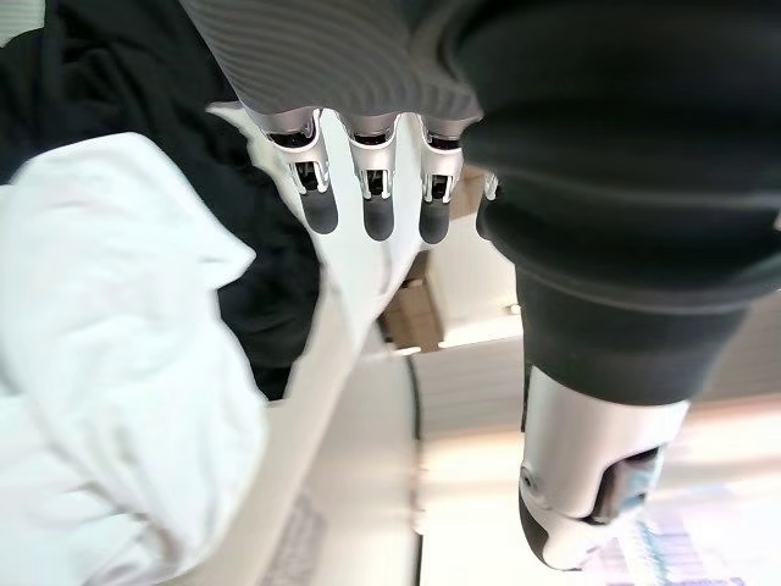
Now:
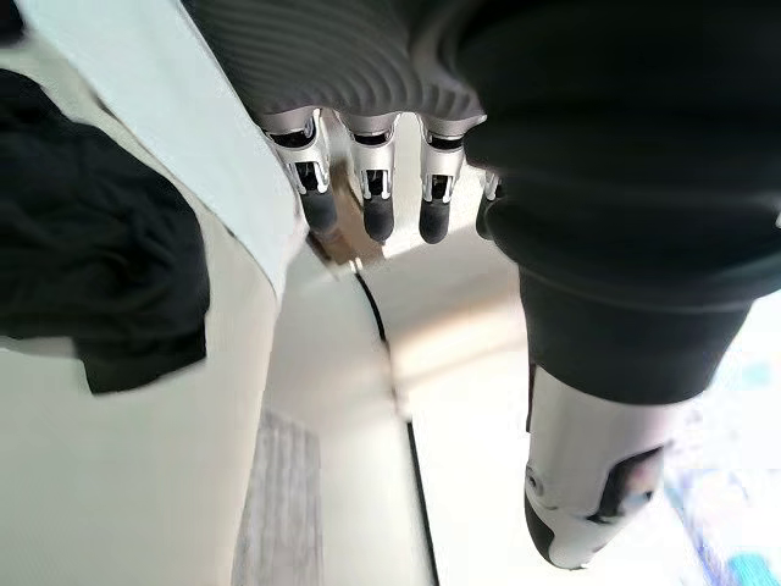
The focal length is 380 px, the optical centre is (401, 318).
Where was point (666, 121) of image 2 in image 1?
on the gripper
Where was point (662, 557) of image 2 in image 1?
out of view
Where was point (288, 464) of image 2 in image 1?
[291, 543]
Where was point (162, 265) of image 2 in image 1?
[290, 301]
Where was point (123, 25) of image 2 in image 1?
hidden
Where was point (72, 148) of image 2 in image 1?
[257, 190]
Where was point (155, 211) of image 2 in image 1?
[296, 255]
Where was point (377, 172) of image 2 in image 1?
on the gripper
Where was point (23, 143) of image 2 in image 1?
[229, 175]
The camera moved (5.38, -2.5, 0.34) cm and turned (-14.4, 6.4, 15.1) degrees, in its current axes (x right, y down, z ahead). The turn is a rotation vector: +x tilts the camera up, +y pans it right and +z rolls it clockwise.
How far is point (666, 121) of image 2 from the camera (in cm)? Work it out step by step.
Same point in image 1: it moves with the camera, so can't triangulate
Depth ~ 4.4 cm
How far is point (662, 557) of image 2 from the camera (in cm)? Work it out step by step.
Same point in image 1: out of view, so can't triangulate
Depth ~ 163.5 cm
